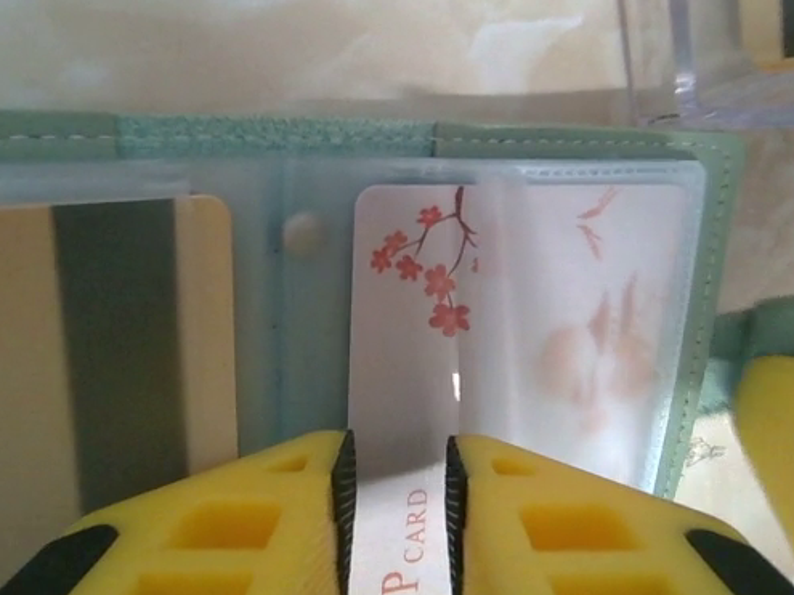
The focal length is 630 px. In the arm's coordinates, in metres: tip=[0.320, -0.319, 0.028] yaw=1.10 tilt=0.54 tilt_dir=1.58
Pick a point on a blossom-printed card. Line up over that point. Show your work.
Blossom-printed card: at (520, 307)
Where the gripper would land: (398, 459)
Error right in the image ≈ 0.019 m
Error up in the image ≈ 0.022 m
Image right, in the arm's axes = (cos(yaw), sin(yaw)) = (cos(1.10), sin(1.10)) = (0.454, 0.891)
Image up, in the arm's axes = (-sin(yaw), cos(yaw)) = (-0.891, 0.454)
Move = error right · image right + error up · image up = 0.019 · (0.454, 0.891) + 0.022 · (-0.891, 0.454) = (-0.011, 0.027) m
Target = tip + move = (0.320, -0.319) + (-0.011, 0.027) = (0.309, -0.292) m
Length of the move = √((-0.011)² + 0.027²) = 0.029 m
Lined up to begin with (within 0.02 m)? 0.029 ≥ 0.02, so no
